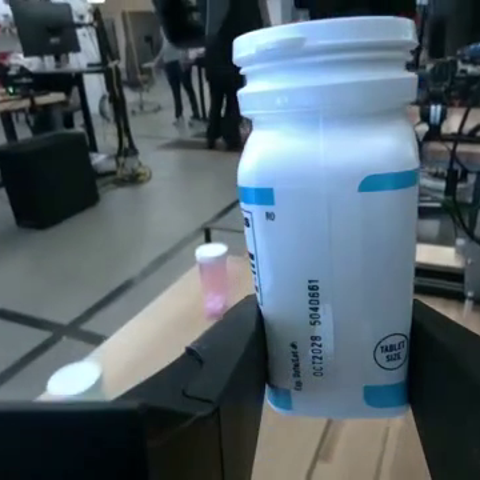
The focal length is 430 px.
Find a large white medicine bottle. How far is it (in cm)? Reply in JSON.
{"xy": [331, 202], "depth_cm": 7.8}
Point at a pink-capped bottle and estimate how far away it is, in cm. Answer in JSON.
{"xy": [212, 271], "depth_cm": 36.8}
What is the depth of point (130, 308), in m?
2.17
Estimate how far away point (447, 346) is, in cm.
7.7
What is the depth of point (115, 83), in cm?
431.3
